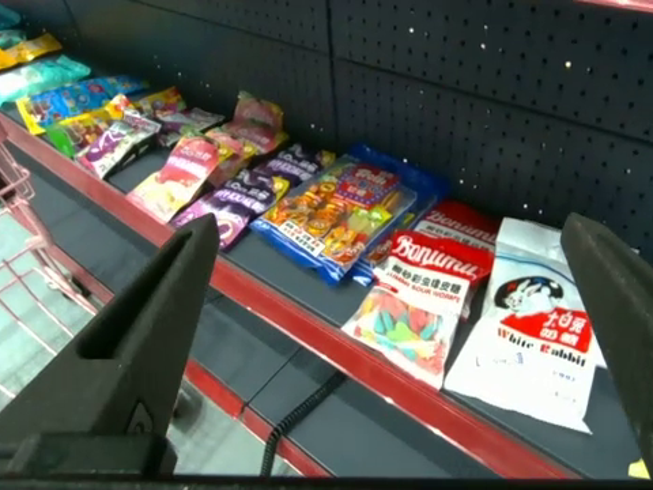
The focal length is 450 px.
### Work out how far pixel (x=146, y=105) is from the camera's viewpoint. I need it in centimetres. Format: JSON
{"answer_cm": 95.1}

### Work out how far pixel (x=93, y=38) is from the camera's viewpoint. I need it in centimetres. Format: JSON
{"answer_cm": 111.9}

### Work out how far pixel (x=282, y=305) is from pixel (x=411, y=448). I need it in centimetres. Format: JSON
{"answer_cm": 44.7}

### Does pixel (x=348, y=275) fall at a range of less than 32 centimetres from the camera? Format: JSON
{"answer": false}

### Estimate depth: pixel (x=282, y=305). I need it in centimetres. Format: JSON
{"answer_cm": 56.4}

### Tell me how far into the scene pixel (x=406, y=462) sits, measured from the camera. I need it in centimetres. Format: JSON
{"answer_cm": 80.6}

